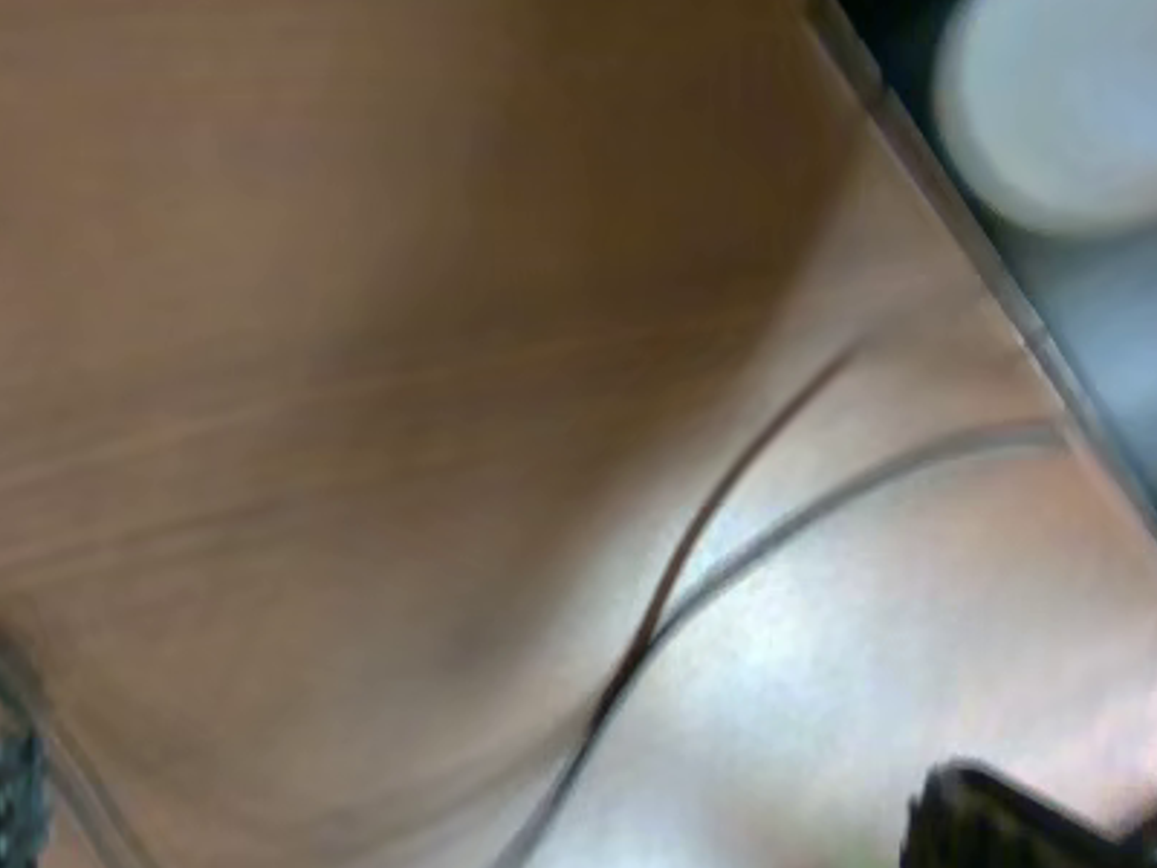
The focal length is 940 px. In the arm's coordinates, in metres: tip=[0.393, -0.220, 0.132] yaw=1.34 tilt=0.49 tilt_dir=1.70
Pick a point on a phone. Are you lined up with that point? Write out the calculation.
Phone: pixel (1135, 99)
Going straight down, the gripper lands at: (218, 459)
Gap right in the image ≈ 0.141 m
Gap up in the image ≈ 0.077 m
Image right, in the arm's axes = (cos(yaw), sin(yaw)) = (cos(1.34), sin(1.34)) = (0.229, 0.973)
Image up, in the arm's axes = (-sin(yaw), cos(yaw)) = (-0.973, 0.229)
Move = gap right × image right + gap up × image up = 0.141 × (0.229, 0.973) + 0.077 × (-0.973, 0.229) = (-0.043, 0.155) m
Goal = tip + move = (0.393, -0.220) + (-0.043, 0.155) = (0.350, -0.065) m
Distance to move = √((-0.043)² + 0.155²) = 0.161 m
Lined up (within 0.02 m)? 0.161 ≥ 0.02, so no
